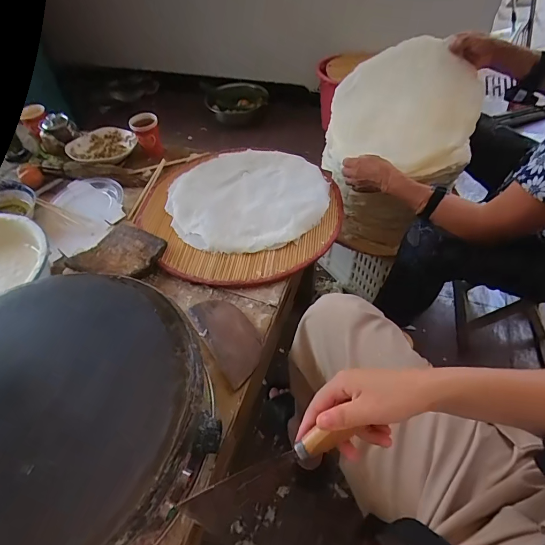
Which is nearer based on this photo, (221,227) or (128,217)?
(221,227)

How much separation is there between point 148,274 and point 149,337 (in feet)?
0.877

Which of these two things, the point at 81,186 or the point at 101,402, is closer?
the point at 101,402

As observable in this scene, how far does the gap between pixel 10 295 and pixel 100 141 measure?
667mm

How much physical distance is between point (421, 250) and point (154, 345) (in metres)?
0.537

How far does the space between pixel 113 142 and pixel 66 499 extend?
945mm

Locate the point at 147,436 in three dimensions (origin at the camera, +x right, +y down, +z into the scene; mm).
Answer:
(-129, 169, 387)

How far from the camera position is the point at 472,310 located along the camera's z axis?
117.0 cm

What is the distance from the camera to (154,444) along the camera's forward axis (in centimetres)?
38.1

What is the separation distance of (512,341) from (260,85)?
6.184 feet

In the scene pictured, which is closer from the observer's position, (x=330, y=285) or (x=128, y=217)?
(x=128, y=217)

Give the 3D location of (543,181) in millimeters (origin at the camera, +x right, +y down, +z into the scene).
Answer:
(462, -156, 640)

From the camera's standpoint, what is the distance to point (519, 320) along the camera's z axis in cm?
111.8

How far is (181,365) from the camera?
438 millimetres

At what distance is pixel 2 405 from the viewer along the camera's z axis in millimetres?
416

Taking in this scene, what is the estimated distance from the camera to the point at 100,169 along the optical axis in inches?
36.25

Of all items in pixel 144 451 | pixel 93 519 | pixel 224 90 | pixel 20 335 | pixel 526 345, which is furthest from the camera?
pixel 224 90

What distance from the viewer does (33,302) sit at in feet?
1.667

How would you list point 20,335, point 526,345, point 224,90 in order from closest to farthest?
1. point 20,335
2. point 526,345
3. point 224,90

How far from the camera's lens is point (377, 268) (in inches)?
42.42

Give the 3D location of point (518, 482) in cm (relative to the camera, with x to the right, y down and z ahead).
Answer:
(25.3, 21.6, 38.6)

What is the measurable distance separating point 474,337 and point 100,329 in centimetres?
106.7

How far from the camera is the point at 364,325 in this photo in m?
0.547
